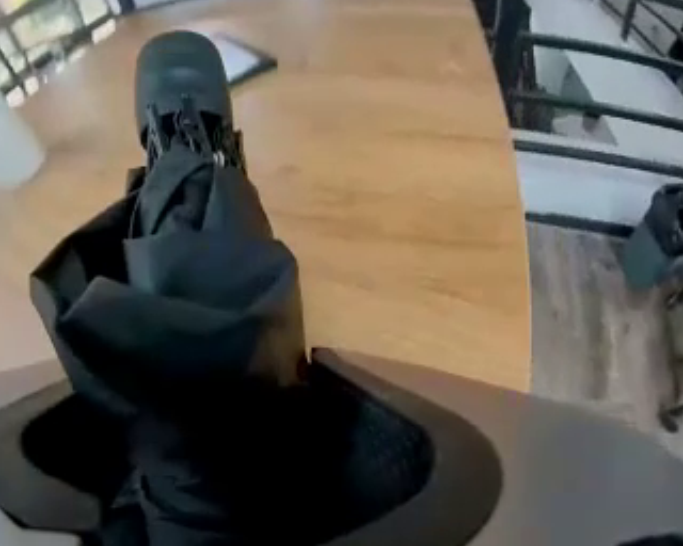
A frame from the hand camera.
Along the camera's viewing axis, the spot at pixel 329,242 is 24.5cm out.
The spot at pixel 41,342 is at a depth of 19.7cm.
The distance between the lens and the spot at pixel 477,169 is 27.6cm.
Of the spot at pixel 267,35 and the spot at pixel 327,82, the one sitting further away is the spot at pixel 267,35.
